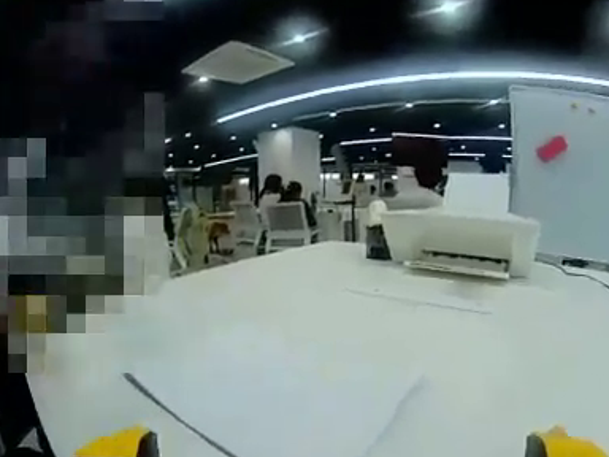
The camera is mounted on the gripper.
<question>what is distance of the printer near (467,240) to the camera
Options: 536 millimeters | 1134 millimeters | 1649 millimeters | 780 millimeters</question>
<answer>780 millimeters</answer>
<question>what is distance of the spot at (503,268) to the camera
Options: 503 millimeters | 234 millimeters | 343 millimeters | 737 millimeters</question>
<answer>737 millimeters</answer>
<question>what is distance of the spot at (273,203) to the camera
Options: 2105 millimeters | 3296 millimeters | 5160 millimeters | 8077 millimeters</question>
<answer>3296 millimeters</answer>
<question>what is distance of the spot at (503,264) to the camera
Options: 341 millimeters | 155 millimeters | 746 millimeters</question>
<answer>746 millimeters</answer>
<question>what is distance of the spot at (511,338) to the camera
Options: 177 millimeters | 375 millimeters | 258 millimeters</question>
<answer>375 millimeters</answer>
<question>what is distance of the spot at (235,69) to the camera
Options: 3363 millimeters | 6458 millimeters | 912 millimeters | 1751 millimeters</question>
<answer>3363 millimeters</answer>
